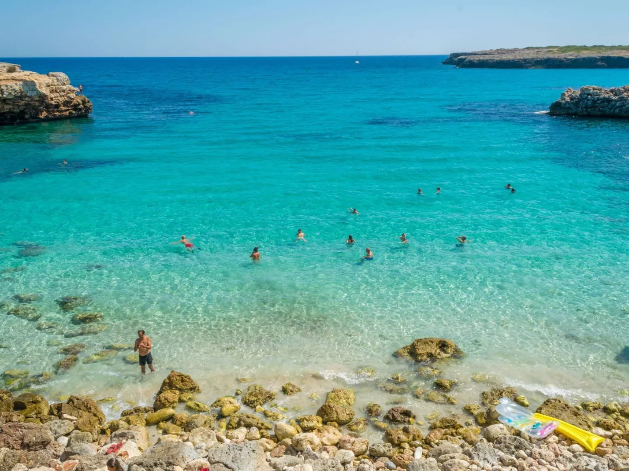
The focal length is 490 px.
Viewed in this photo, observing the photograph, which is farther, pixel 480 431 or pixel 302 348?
pixel 302 348

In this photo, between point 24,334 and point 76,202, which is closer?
point 24,334

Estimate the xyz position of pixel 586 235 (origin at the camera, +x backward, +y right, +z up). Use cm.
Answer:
(-2451, 1365, 1)

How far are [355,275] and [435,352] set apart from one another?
6218 mm

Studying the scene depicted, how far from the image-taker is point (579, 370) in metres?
14.6

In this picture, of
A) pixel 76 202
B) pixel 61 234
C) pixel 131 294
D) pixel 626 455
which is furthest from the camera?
pixel 76 202

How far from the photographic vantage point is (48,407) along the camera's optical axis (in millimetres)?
12996

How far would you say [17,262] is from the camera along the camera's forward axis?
22.0 meters

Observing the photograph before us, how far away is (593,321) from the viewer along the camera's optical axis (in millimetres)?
17076

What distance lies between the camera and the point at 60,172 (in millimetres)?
36564

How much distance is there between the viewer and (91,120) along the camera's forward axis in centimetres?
5901

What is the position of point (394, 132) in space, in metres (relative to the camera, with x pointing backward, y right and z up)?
(-50.37, 8.23, 10.66)

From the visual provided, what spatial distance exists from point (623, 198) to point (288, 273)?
22368mm

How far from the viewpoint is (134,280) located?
20.6 metres

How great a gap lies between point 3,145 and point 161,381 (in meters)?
40.1

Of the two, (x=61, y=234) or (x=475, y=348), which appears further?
(x=61, y=234)

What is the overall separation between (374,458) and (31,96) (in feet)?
187

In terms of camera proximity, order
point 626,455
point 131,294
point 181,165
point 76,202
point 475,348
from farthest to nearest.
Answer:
point 181,165 → point 76,202 → point 131,294 → point 475,348 → point 626,455

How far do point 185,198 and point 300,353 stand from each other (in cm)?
1813

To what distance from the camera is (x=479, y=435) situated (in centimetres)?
1195

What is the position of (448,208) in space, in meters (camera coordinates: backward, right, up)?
(-28.95, 7.92, 1.58)

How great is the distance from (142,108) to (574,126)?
55906 mm

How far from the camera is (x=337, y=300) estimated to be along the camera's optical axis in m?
18.9
